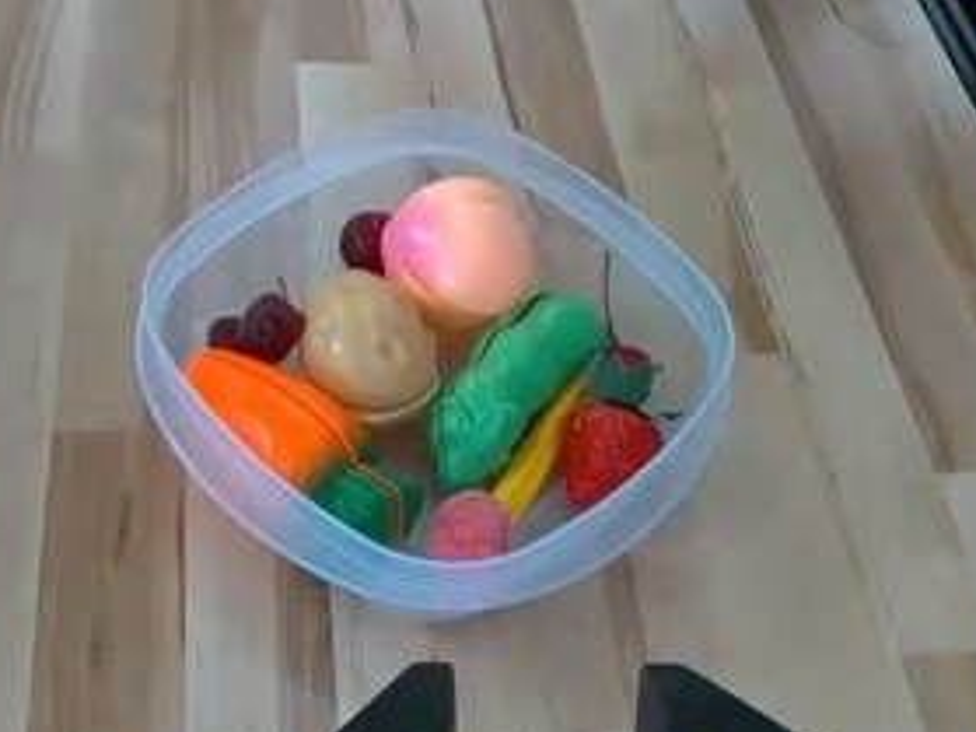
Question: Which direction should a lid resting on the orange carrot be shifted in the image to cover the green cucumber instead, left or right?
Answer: Right.

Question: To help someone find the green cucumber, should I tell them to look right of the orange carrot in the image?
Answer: Yes.

